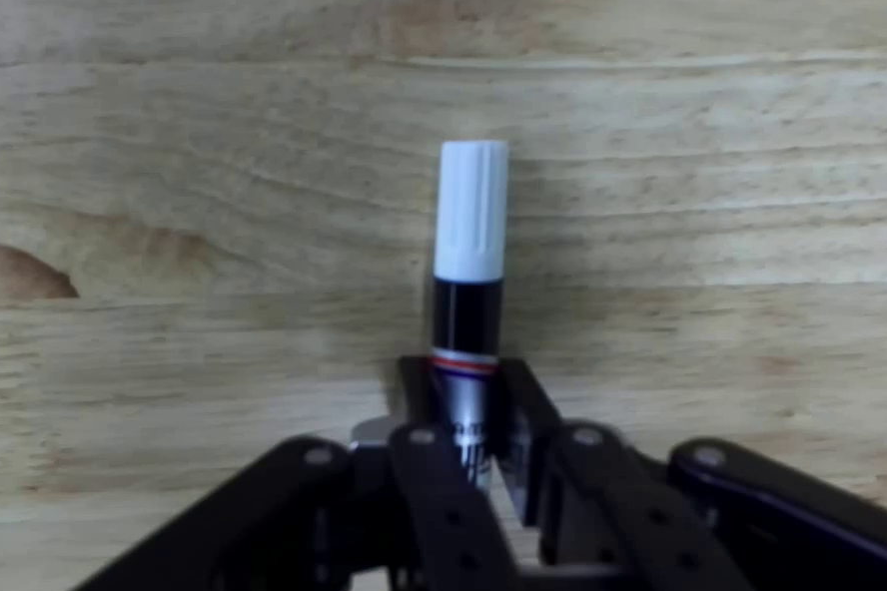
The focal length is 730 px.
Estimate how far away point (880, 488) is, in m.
0.187
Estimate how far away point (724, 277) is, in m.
0.168
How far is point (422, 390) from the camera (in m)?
0.152
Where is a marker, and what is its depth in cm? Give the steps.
Position in the image: (474, 159)
Opposite edges: (433, 311), (499, 315)
Span in the image = √((499 - 433)² + (315 - 311)²) = 66 px
Real span ≈ 1.4 cm
Depth = focal length × real span / span in the image = 730 × 1.4 / 66 = 15.5 cm
